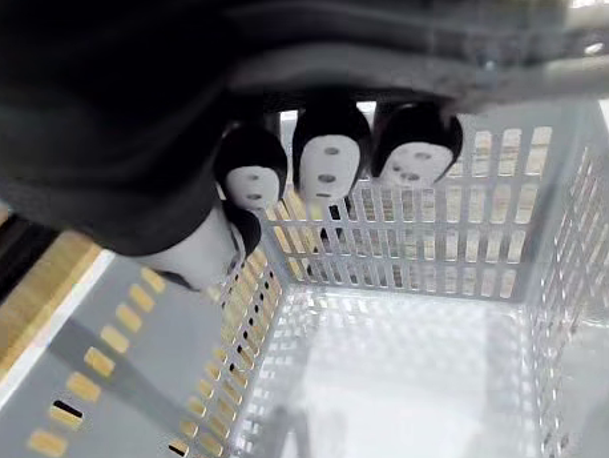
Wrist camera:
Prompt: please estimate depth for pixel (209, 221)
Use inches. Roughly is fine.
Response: That's 3in.

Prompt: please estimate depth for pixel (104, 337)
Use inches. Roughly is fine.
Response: That's 9in.

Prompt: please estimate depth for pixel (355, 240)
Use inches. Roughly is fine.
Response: That's 14in.

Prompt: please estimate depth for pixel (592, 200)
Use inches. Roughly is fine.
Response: That's 8in.

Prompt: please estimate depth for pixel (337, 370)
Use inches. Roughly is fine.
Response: That's 14in.

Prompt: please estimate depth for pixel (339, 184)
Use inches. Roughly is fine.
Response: That's 4in.

